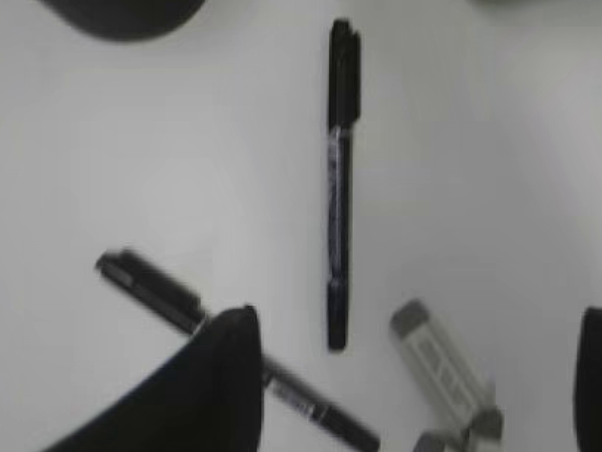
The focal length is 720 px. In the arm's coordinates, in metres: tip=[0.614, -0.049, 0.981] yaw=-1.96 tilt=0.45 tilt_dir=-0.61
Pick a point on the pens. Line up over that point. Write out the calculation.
Pens: at (338, 194)
Going straight down, the gripper lands at: (361, 279)
Error right in the image ≈ -0.011 m
Error up in the image ≈ 0.038 m
Image right, in the arm's axes = (cos(yaw), sin(yaw)) = (cos(-1.96), sin(-1.96)) = (-0.379, -0.925)
Image up, in the arm's axes = (-sin(yaw), cos(yaw)) = (0.925, -0.379)
Move = error right × image right + error up × image up = -0.011 × (-0.379, -0.925) + 0.038 × (0.925, -0.379) = (0.039, -0.004) m
Target = tip + move = (0.614, -0.049) + (0.039, -0.004) = (0.653, -0.053) m
Length of the move = √(0.039² + (-0.004)²) = 0.039 m
Lined up to begin with (within 0.02 m)? 0.039 ≥ 0.02, so no
